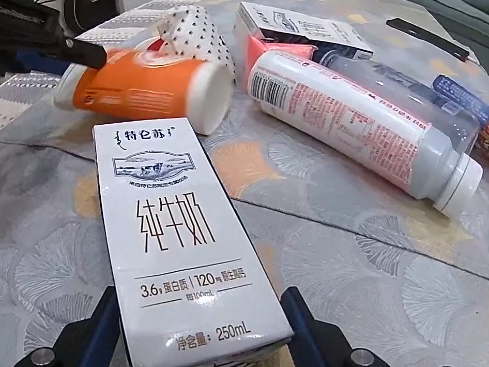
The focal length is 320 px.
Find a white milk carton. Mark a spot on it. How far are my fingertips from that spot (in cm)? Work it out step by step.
Where the fingertips would meet: pixel (207, 305), depth ≈ 12.9 cm
White milk carton: pixel (180, 244), depth ≈ 11.6 cm
Forward = object depth - fingertip depth = 11.6 - 12.9 = -1.3 cm
Right of the fingertips ≈ -1.0 cm
Down from the fingertips ≈ -2.7 cm
Straight-line distance = √(forward² + right² + down²) = √((-1.3)² + (-1.0)² + (-2.7)²) = 3.2 cm
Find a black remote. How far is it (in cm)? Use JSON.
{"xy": [428, 37], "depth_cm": 39.4}
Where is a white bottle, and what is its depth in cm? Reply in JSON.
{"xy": [361, 125], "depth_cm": 16.7}
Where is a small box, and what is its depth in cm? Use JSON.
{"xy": [299, 26], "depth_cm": 25.4}
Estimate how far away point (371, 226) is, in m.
0.16
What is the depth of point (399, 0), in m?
0.71
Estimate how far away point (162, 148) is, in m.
0.15
